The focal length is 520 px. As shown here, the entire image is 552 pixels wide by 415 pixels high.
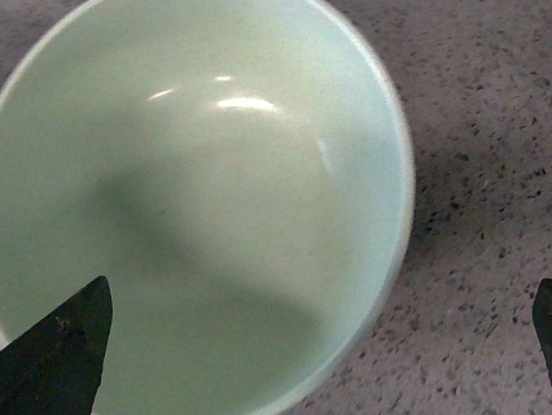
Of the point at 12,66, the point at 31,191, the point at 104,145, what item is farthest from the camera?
the point at 12,66

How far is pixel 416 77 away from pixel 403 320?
84mm

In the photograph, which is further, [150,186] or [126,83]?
[150,186]

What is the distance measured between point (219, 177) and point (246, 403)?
0.289 feet

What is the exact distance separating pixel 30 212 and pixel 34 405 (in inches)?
4.13

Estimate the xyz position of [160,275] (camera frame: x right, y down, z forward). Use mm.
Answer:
(-43, 25, 194)

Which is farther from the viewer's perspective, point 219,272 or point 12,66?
point 12,66

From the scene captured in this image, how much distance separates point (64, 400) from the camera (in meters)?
0.083

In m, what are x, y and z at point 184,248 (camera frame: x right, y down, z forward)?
(-0.034, 0.015, 0.194)

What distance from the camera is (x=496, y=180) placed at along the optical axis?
0.171 meters

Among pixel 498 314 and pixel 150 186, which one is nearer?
pixel 498 314

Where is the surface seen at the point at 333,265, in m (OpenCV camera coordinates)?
(0.019, 0.019, 0.172)

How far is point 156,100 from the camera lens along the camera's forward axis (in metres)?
0.186

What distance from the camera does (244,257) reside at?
188mm

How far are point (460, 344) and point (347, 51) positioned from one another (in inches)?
3.94

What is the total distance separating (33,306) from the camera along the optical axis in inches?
6.16

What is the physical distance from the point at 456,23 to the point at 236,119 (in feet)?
0.283

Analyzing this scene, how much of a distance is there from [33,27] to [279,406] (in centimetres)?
19.5

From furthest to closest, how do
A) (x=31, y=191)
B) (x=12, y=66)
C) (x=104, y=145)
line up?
(x=12, y=66), (x=104, y=145), (x=31, y=191)

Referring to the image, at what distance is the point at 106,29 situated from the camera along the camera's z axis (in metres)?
0.154

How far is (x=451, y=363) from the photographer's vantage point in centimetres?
16.8

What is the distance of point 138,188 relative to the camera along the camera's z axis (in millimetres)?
201

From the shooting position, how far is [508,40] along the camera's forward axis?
0.175m
